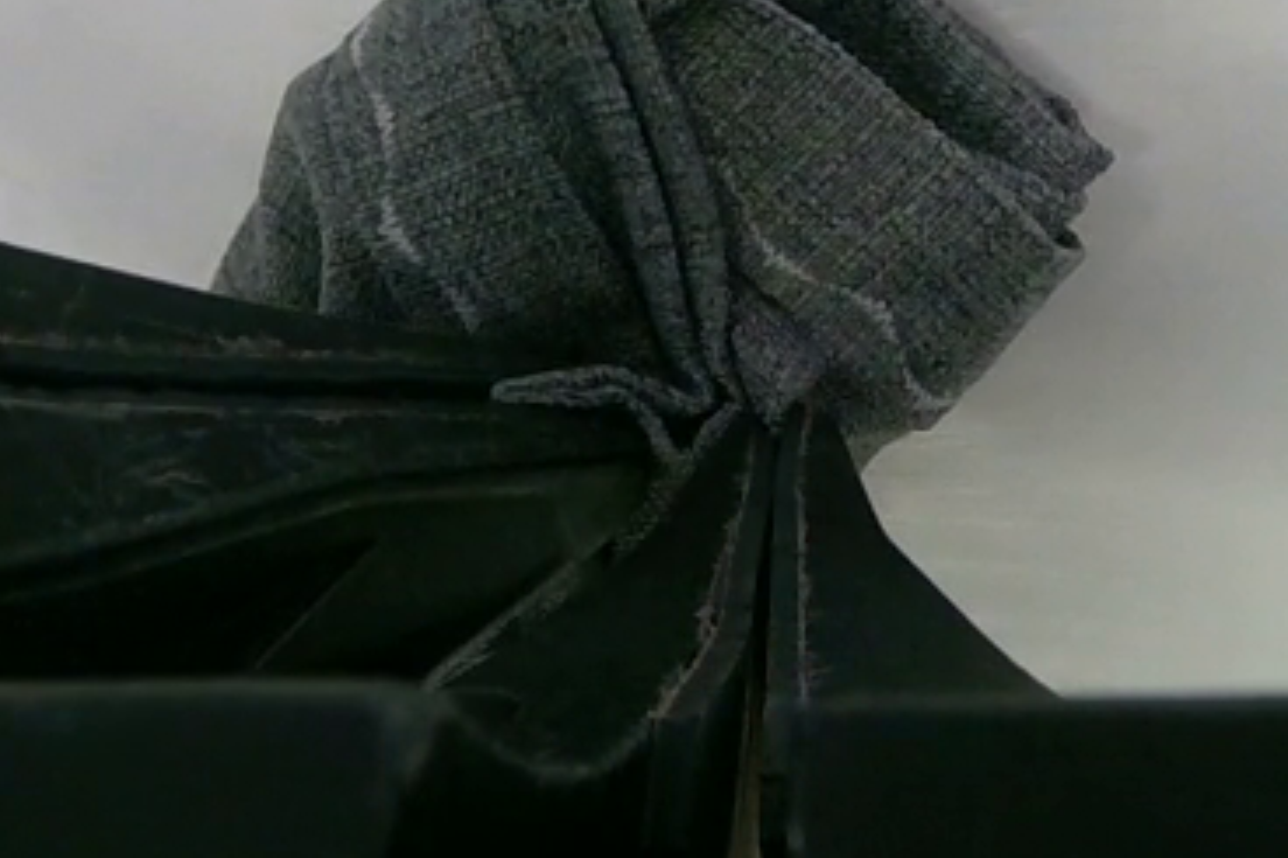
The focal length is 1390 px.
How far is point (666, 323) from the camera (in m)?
0.142
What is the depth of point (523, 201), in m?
0.143
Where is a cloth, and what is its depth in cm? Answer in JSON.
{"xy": [726, 159], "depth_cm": 14.4}
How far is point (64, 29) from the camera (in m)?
0.195
